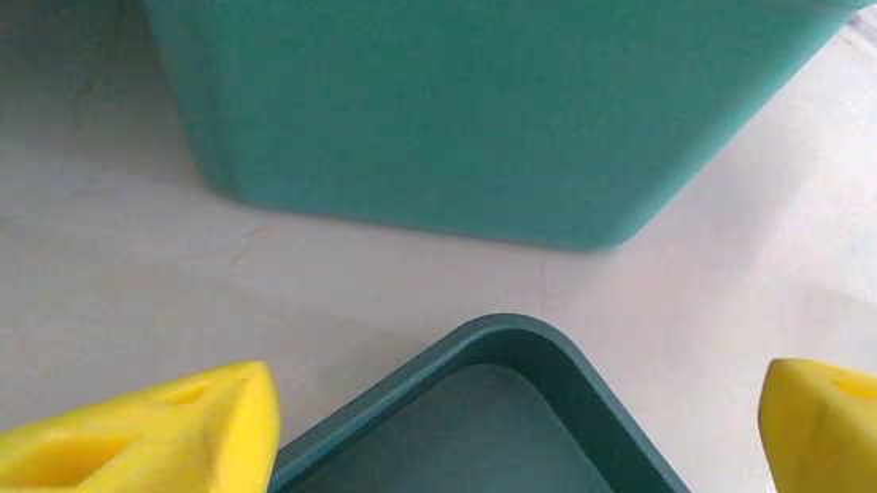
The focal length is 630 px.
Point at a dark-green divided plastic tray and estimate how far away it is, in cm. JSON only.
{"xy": [496, 441], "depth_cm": 16.7}
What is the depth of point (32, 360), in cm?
15.1
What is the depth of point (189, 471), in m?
0.071
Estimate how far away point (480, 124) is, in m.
0.146
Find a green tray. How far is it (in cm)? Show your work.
Position in the image: (401, 46)
Edges: (148, 14), (852, 14)
Span in the image = 852 - 148 = 704 px
Physical span ~ 13.9 cm
Distance = focal length * physical span / span in the image = 630 * 13.9 / 704 = 12.4 cm
